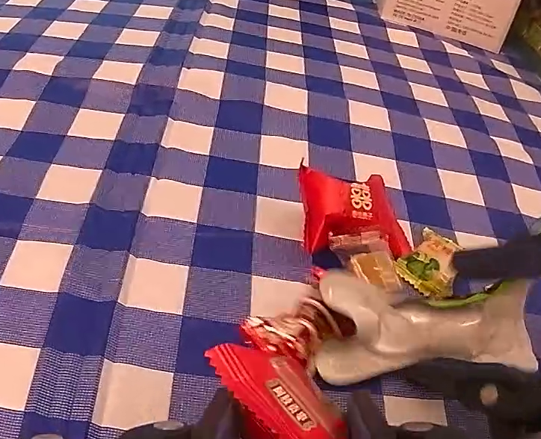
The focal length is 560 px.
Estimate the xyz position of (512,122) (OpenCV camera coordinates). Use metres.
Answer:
(0.188, -0.079, 0.406)

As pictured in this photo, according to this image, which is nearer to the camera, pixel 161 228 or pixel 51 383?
pixel 51 383

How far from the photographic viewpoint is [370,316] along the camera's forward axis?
0.207 meters

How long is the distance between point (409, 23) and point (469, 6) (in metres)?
0.063

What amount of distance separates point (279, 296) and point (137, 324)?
63mm

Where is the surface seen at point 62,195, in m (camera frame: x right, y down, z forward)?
(-0.100, -0.013, 0.257)

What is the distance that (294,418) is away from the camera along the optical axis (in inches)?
5.22

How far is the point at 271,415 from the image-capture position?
0.132m

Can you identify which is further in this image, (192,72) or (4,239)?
(192,72)

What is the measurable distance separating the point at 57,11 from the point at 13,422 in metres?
0.332

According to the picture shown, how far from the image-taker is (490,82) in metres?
0.455

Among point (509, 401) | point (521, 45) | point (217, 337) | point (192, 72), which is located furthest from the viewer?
point (521, 45)

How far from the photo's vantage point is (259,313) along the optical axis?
231 millimetres

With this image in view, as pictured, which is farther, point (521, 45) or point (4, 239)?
point (521, 45)

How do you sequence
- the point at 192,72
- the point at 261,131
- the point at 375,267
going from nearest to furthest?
the point at 375,267 < the point at 261,131 < the point at 192,72

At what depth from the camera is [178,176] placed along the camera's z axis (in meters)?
0.282

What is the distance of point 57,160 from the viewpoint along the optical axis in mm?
273

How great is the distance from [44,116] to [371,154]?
0.634 ft

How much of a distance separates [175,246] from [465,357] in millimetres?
134

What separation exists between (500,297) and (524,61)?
394mm

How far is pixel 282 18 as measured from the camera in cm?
46.1

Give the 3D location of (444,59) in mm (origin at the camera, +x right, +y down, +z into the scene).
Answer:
(152, -145, 467)

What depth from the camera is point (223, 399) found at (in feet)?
0.426
